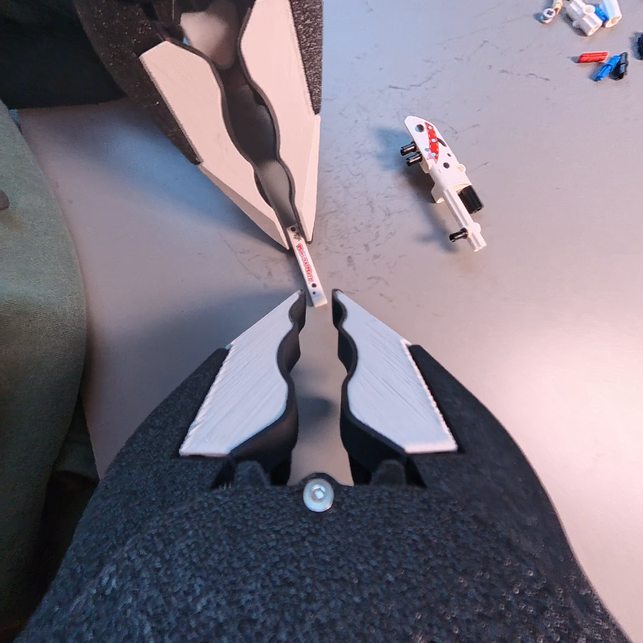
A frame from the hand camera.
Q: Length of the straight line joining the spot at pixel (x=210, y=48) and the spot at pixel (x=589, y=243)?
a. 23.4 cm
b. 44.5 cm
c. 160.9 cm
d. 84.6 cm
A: a.
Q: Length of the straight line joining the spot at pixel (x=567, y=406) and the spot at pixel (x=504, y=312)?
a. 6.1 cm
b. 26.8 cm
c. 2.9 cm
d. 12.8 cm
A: a.
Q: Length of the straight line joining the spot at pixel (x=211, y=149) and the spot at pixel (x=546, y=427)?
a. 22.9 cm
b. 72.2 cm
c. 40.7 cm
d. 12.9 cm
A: a.
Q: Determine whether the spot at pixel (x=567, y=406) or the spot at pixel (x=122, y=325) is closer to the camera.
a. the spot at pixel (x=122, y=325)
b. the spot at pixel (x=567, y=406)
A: b.
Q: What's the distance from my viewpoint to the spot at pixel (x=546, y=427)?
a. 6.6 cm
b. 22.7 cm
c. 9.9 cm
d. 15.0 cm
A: d.
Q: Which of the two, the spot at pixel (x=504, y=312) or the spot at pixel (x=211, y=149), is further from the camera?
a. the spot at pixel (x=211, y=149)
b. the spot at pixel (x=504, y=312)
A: b.
